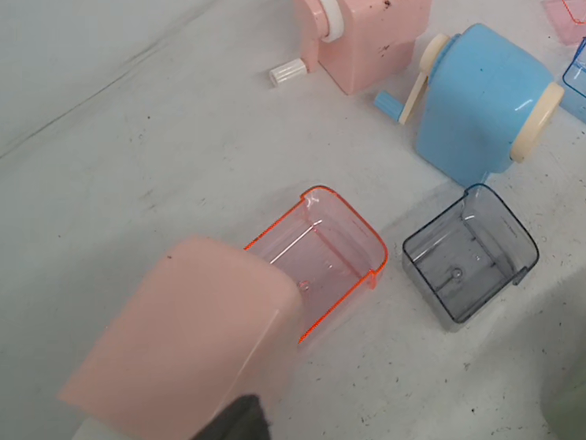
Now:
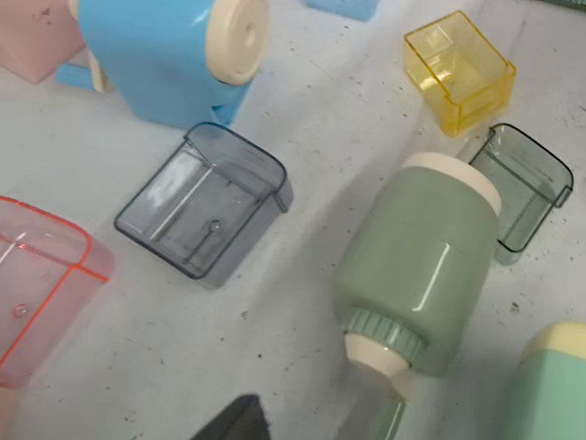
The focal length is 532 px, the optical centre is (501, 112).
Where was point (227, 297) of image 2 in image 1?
[455, 343]
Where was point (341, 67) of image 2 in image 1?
[573, 168]
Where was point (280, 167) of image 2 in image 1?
[534, 249]
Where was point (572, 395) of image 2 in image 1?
out of view
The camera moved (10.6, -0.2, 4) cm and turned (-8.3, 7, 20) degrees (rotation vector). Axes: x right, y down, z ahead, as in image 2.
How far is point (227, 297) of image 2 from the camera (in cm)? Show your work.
In image 1: (455, 343)
Lens distortion: small, but non-square pixels can throw off triangulation
Estimated depth ≈ 25.3 cm
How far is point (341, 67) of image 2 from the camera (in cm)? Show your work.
In image 1: (573, 168)
Lens distortion: small
With the camera's turn undone = (573, 168) rotated by (8.3, -7, -20) degrees = (510, 76)
Parallax in x = 510 − 341 = 169 px
Pixels from centre = 510 − 501 = 9 px
Depth = (focal length × move right − pixels from centre × move ahead) / parallax = (532 × 10.6 − 9 × 4) / 169 = (5639.2 − 36) / 169 = 5603.2 / 169 = 33.2 cm
